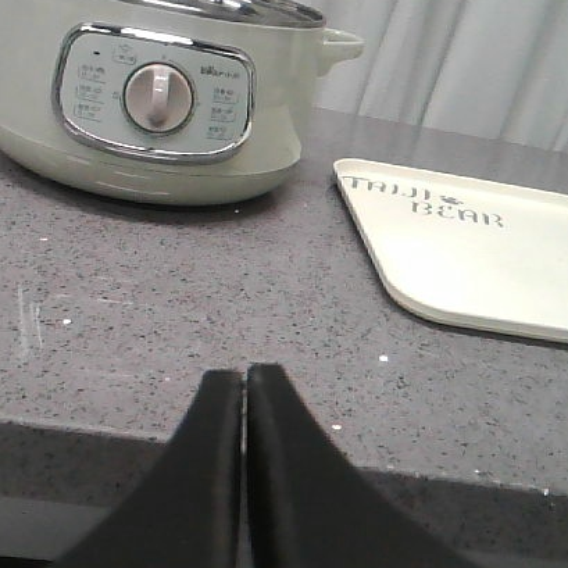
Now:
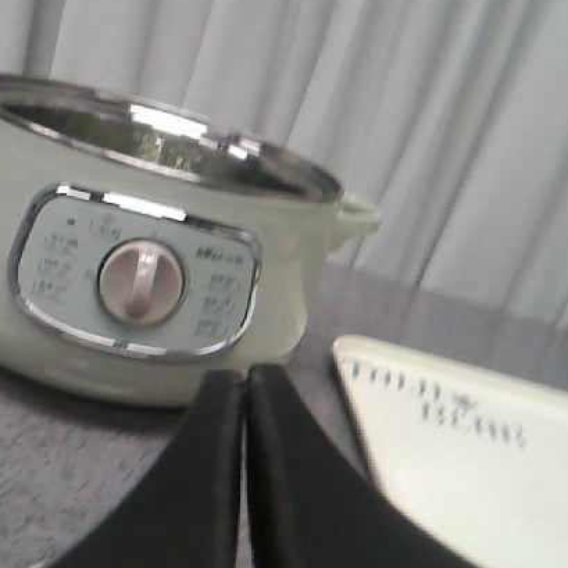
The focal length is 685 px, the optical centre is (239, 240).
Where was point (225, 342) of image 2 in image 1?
[233, 144]
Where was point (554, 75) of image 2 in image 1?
out of view
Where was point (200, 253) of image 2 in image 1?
[203, 71]
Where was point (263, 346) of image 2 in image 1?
[267, 158]
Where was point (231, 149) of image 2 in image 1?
[226, 1]
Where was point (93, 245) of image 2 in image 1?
[117, 70]
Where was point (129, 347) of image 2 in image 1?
[156, 153]
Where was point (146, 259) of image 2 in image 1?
[160, 77]
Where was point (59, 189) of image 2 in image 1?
[82, 27]
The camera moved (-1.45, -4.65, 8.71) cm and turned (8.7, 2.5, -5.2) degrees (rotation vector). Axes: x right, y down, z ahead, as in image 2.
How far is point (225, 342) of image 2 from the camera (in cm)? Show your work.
In image 1: (233, 144)
Lens distortion: small
With the camera's turn undone = (233, 144) rotated by (-8.7, -2.5, 5.2) degrees = (207, 247)
Shift in y = 247 - 342 = -95 px
Pixels from centre = 247 - 240 = 7 px
Depth = (focal length * move down - pixels from centre * move ahead) / shift = (685 * (-4.65) - 7 * 8.71) / (-95) = (-3185.25 - 60.97) / (-95) = -3246.22 / (-95) = 34.2 cm
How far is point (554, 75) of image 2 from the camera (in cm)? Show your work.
In image 1: out of view, so can't triangulate
Depth ≈ 75.0 cm
